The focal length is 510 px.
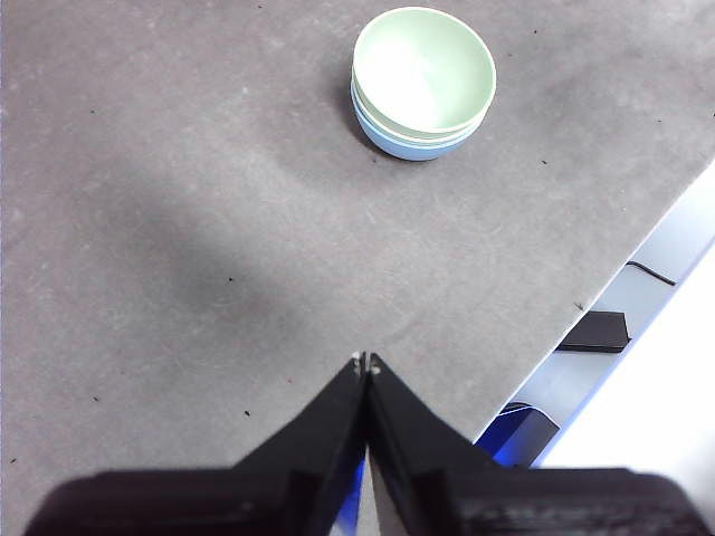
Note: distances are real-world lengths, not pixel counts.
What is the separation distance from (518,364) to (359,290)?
0.161m

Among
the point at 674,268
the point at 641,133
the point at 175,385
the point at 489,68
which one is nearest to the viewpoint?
the point at 175,385

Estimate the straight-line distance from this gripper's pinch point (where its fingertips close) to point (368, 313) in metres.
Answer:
0.339

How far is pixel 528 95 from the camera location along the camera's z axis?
589mm

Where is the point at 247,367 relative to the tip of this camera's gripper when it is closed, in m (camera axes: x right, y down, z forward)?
(-0.104, 0.060, 0.312)

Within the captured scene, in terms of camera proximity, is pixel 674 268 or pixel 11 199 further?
pixel 674 268

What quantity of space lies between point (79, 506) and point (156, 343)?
0.425m

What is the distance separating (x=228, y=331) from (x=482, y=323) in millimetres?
233

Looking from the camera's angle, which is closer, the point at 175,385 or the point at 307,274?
the point at 175,385

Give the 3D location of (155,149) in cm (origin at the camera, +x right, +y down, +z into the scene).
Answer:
(-21.5, -12.3, 52.3)

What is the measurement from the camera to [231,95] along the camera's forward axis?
55.7cm

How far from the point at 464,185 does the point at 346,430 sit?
0.467 metres

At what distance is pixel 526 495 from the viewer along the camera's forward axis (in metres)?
0.054

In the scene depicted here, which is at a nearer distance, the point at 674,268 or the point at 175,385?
the point at 175,385

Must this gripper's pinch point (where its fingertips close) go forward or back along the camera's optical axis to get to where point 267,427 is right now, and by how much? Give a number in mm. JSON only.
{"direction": "forward", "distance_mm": 295}

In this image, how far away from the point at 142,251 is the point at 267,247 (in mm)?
116

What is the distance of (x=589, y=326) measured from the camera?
4.271 ft

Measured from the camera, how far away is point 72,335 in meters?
0.444

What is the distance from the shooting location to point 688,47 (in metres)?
0.642

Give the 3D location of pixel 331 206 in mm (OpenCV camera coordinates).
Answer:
(-35, -64, 512)

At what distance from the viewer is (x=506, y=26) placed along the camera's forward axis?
63.0 centimetres

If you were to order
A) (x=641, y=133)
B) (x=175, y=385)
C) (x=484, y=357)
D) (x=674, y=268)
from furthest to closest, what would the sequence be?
(x=674, y=268) → (x=641, y=133) → (x=484, y=357) → (x=175, y=385)

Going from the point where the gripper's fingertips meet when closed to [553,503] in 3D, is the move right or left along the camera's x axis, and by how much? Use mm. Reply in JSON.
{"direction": "right", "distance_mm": 20}

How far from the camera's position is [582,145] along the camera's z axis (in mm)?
568

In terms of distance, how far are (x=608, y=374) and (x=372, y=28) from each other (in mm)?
402

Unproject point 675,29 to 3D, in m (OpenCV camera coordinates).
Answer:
(0.398, -0.308, 0.652)

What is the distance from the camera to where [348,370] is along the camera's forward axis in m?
0.118
